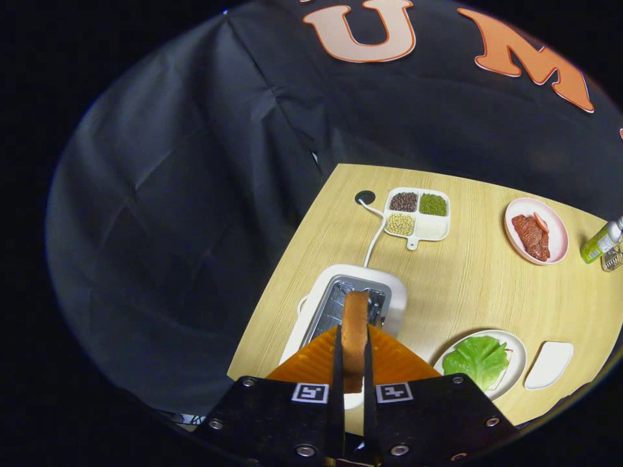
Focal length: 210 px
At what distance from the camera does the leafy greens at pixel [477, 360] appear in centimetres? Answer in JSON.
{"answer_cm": 21.4}
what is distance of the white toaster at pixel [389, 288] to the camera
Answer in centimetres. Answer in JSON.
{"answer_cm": 23.6}
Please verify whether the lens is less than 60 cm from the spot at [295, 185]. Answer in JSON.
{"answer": false}
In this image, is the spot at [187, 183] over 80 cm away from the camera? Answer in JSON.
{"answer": false}
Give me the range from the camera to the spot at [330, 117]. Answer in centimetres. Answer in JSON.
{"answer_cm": 74.9}
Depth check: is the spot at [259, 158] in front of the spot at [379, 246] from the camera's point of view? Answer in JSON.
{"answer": false}
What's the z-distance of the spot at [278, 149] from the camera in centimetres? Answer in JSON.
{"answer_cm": 81.9}
